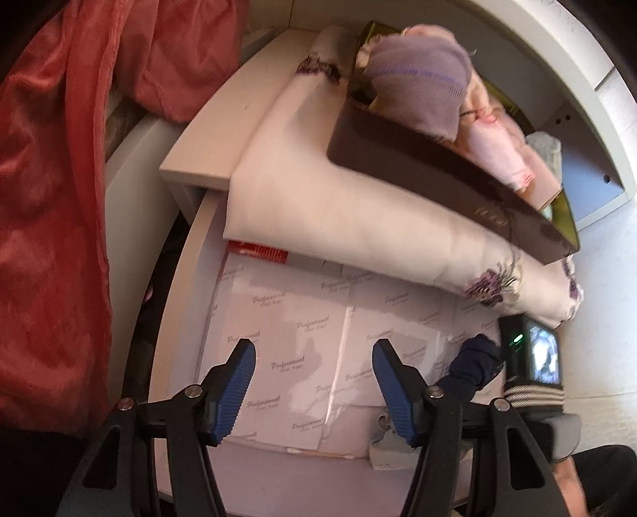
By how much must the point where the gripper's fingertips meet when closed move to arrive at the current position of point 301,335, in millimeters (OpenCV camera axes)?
(-14, 32, 134)

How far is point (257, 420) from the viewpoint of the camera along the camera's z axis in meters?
0.232

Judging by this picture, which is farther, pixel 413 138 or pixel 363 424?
pixel 363 424

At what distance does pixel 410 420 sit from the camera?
6.3cm

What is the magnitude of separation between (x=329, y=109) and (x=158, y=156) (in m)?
0.157

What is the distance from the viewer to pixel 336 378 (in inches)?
10.25

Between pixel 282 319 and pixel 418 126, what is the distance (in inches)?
8.83

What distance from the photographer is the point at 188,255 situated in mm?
182

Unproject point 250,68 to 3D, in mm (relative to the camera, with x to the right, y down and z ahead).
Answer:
(-68, -218, 184)

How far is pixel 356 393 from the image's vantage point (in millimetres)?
260

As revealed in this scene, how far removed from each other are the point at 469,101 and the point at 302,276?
9.53 inches

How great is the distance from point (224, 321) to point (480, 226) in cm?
27.7

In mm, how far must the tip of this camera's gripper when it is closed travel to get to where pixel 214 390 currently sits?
68

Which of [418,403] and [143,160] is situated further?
[143,160]

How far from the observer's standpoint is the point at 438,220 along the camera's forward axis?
0.581 ft

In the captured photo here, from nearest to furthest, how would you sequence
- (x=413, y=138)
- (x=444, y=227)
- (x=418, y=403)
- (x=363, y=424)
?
(x=418, y=403) → (x=413, y=138) → (x=444, y=227) → (x=363, y=424)

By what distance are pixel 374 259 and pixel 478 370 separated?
169 mm

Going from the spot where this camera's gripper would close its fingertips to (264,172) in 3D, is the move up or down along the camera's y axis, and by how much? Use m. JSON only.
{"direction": "up", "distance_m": 0.104}

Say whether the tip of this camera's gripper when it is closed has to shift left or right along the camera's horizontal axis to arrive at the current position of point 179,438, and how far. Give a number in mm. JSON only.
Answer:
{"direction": "left", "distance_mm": 36}

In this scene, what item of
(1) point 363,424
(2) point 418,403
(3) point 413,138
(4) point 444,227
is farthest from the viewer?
(1) point 363,424

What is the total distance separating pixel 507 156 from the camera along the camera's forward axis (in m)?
0.113

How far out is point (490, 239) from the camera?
186 mm

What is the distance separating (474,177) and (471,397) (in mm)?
210

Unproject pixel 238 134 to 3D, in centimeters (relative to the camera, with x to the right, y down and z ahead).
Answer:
(-5.7, -10.5, 15.6)

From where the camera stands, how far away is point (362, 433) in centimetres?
24.7

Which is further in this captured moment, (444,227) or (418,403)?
(444,227)

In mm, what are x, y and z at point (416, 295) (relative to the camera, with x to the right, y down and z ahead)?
(133, 27, 300)
